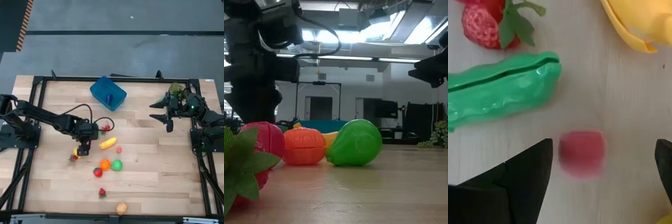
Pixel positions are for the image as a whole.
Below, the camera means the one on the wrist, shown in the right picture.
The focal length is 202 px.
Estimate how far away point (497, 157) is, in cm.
12.4
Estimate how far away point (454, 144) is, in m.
0.124
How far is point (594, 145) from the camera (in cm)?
11.3
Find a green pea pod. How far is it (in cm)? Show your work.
Pixel: (478, 92)
Edges: (470, 68), (485, 120)
Size in the image = sqrt((485 - 470)**2 + (120 - 68)**2) = 54 px
Real size ~ 2.8 cm
Depth = focal length * real size / size in the image = 202 * 2.8 / 54 = 10.5 cm
